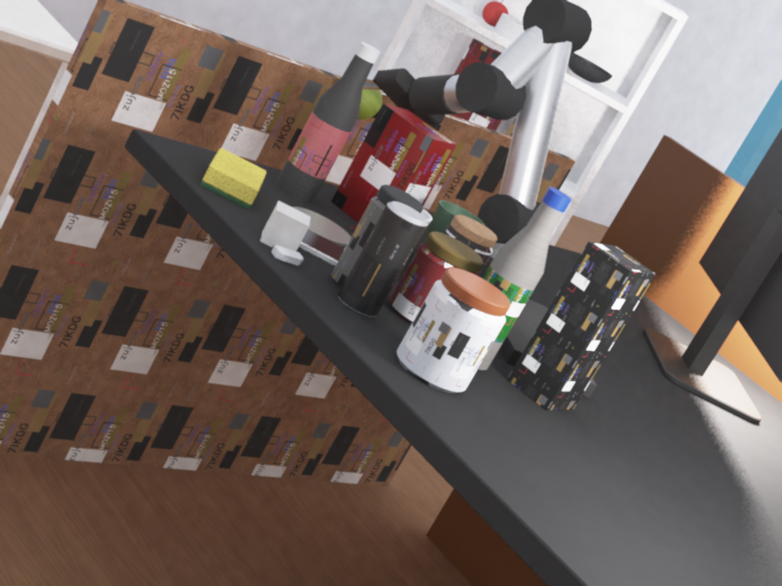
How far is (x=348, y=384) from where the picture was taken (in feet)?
9.21

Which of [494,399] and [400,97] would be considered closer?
[494,399]

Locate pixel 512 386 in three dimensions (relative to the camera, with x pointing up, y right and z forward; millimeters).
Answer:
(-113, 147, 1821)

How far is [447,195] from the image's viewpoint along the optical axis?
8.814 feet

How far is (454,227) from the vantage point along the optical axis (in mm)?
2012

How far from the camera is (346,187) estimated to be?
2155 millimetres

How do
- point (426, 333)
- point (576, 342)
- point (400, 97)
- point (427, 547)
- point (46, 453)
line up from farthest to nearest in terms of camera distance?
point (427, 547)
point (46, 453)
point (400, 97)
point (576, 342)
point (426, 333)

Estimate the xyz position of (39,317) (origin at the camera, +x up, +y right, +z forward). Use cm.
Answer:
(-3.7, -53.8, 230.6)

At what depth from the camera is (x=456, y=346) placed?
5.422ft

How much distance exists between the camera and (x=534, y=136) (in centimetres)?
216.9

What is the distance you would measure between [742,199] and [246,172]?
3.064 ft

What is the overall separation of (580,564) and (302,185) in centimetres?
82.5

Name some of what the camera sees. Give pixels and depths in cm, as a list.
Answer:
- box (394, 160): 210.9 cm
- coaster (326, 227): 202.2 cm

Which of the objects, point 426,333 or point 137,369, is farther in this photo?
point 137,369

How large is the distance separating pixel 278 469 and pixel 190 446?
230mm

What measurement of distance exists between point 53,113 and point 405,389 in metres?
0.79

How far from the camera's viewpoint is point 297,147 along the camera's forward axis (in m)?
2.08

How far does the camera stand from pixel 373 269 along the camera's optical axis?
1.75m
